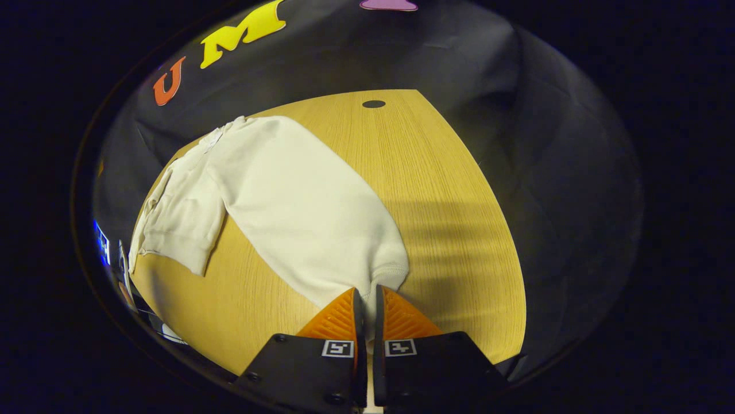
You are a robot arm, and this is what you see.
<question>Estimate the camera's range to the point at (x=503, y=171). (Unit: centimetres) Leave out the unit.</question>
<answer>50.6</answer>
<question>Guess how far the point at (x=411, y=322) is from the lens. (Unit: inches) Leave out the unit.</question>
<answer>3.3</answer>
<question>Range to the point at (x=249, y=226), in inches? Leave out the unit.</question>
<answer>7.6</answer>
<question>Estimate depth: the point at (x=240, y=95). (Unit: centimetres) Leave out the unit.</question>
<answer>39.1</answer>
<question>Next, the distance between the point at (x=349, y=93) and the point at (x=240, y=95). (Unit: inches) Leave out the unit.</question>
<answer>15.6</answer>
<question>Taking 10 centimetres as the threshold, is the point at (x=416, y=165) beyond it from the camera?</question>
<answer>Yes</answer>
